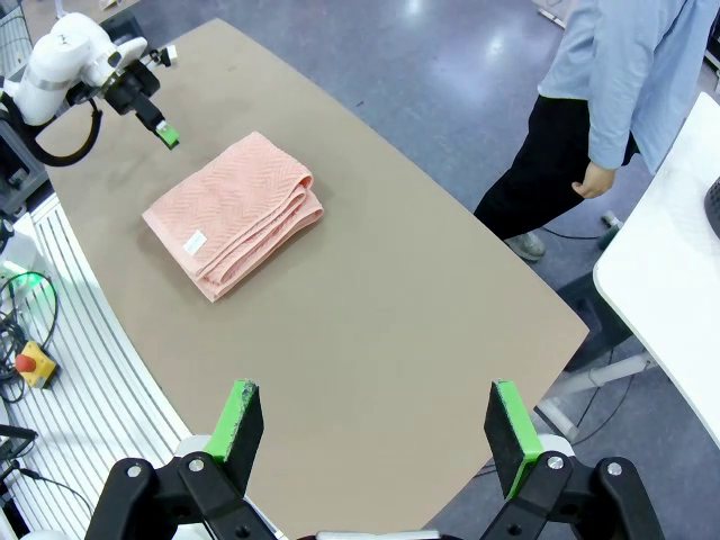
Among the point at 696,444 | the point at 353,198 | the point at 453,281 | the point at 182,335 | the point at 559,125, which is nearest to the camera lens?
the point at 182,335

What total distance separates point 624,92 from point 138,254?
0.947 metres

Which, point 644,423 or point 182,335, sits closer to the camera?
point 182,335

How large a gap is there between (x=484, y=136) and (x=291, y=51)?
47.86 inches

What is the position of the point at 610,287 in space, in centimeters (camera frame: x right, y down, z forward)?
(48.6, 2.1, 69.7)

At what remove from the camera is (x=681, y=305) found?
689 mm

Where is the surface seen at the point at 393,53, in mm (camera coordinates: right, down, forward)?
(183, -1312, 2147)

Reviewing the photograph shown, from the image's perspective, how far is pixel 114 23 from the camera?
1678 millimetres

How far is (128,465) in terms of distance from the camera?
0.086m

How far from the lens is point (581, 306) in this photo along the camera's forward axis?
1.240 metres

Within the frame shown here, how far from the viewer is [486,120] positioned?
1.979m

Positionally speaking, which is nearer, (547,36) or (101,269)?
(101,269)

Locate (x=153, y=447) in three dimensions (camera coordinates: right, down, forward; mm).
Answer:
(-404, 331, 671)

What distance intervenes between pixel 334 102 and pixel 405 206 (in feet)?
0.956

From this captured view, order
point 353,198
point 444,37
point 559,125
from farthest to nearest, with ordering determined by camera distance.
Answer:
point 444,37 > point 559,125 > point 353,198

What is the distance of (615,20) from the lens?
518 mm

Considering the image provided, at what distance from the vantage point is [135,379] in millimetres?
716

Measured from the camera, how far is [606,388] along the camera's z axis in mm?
1497

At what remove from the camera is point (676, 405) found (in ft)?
4.788

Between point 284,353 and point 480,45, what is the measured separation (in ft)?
8.055

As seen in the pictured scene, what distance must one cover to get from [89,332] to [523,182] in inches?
44.33

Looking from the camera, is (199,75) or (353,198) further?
(199,75)

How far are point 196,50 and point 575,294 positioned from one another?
139.2 cm
